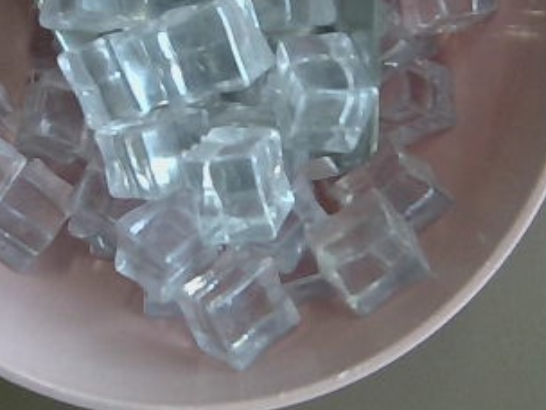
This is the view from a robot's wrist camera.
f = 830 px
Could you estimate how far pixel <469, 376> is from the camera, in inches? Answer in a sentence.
The z-distance from the camera to pixel <469, 376> is 12.2 in.
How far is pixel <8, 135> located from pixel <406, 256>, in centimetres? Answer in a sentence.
The distance from pixel <8, 135> to pixel <406, 256> is 12.3 cm.
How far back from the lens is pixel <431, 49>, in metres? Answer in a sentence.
The z-distance from the camera to pixel <431, 49> is 0.253 m.
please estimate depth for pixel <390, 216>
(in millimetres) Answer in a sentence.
The range from the camera to pixel <390, 216> is 225 mm.
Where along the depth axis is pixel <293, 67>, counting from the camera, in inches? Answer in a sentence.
In camera coordinates, pixel <293, 67> has a depth of 8.0 in.
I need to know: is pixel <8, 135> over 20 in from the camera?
nope
